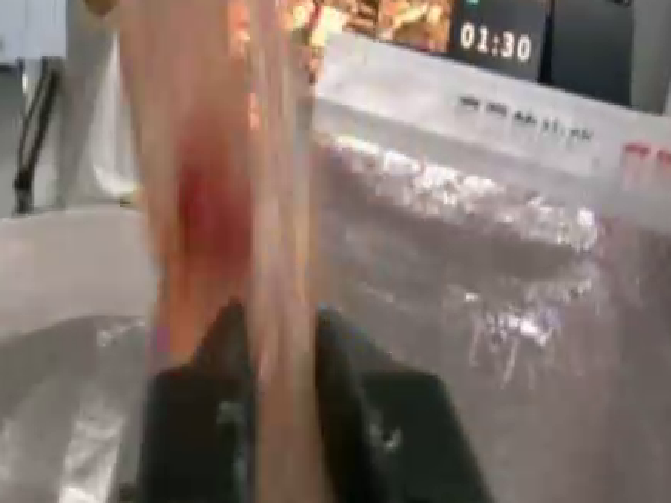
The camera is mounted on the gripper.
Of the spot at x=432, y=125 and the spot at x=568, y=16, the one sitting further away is the spot at x=568, y=16.
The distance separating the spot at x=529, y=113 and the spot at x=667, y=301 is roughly 6.8 centimetres.
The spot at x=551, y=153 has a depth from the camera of 29.1 centimetres.
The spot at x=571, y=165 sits 28.9 centimetres from the camera.
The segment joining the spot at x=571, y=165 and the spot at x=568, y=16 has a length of 192.5 centimetres.
